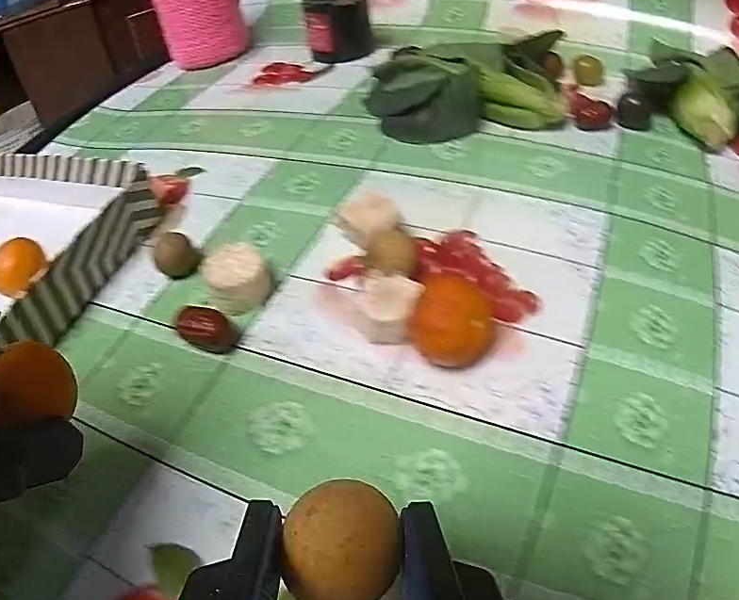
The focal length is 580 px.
Prompt: How far is the point at (201, 559) located from the tan round fruit @ (340, 546) in cm? Round it. Format: JSON
Response: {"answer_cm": 9}

Prompt: Say the depth of the tan round fruit @ (340, 546). Answer in cm. Round it. Format: JSON
Response: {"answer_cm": 10}

Prompt: What's the camera's distance to the point at (652, 75) in cm? Round it. Format: JSON
Response: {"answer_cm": 33}

Prompt: Which is further into the scene, the point at (162, 273) or the point at (557, 307)? Format: JSON
Response: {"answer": "point at (162, 273)"}

Prompt: What's the camera depth reading for the point at (48, 391) in cm? Round it. Format: JSON
Response: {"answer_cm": 14}

